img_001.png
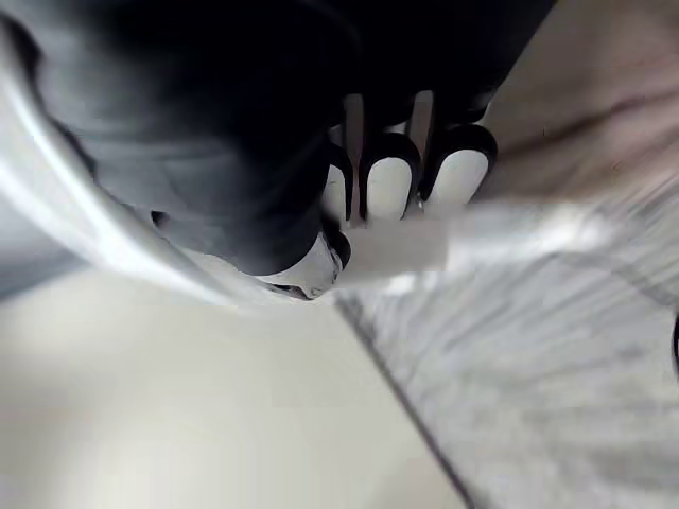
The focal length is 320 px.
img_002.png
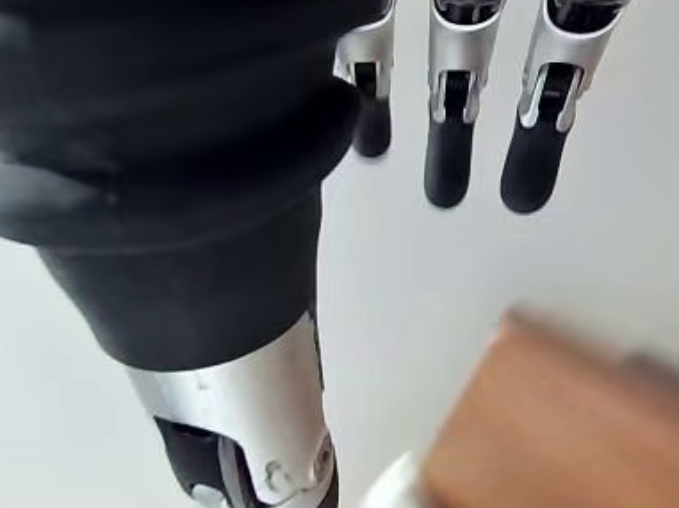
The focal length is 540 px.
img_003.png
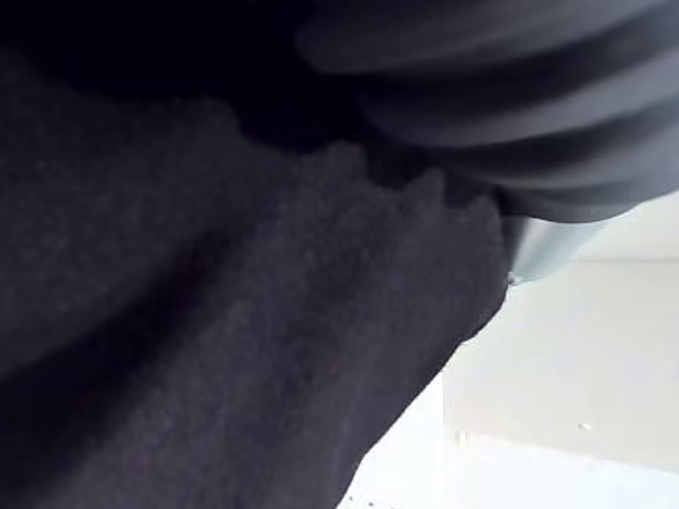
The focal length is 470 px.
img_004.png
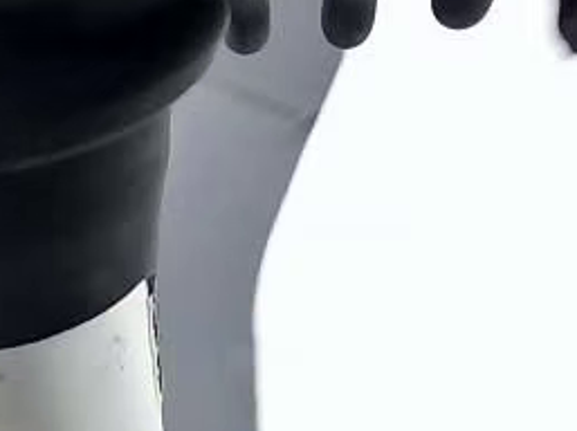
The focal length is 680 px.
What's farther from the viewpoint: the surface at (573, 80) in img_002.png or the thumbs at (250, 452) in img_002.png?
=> The surface at (573, 80) in img_002.png.
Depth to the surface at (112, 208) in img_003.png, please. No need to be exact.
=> 2 inches.
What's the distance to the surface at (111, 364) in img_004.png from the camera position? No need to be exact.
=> 3 inches.
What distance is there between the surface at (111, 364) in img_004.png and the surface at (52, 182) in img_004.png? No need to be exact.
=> 1 inch.
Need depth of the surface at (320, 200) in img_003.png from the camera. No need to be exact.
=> 3 inches.
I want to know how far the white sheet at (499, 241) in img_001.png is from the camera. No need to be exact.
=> 8 inches.
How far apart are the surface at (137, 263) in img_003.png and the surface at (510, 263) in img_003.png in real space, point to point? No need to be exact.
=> 3 inches.
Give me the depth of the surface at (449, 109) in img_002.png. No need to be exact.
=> 6 inches.
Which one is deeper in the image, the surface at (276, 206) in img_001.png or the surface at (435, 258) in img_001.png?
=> The surface at (435, 258) in img_001.png.
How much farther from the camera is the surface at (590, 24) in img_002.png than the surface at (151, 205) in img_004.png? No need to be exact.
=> 2 inches.
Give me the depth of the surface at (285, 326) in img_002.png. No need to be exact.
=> 3 inches.
